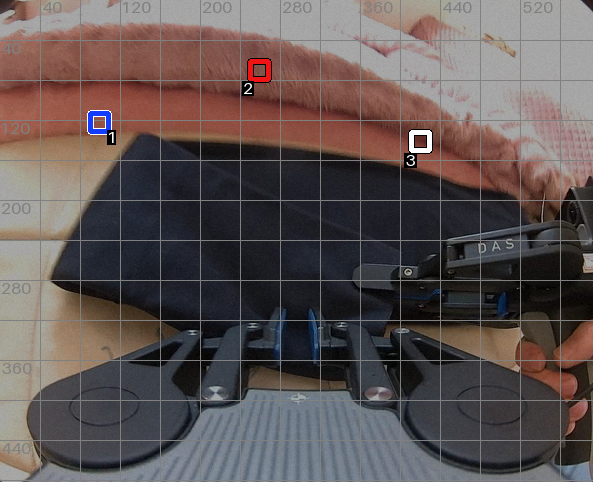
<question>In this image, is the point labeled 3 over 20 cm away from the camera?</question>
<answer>Yes.</answer>
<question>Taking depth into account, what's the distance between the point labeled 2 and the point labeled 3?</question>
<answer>Around 34.7 cm.</answer>
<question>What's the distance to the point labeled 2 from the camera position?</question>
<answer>Around 35.7 cm.</answer>
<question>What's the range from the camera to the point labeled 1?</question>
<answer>Around 28.8 cm.</answer>
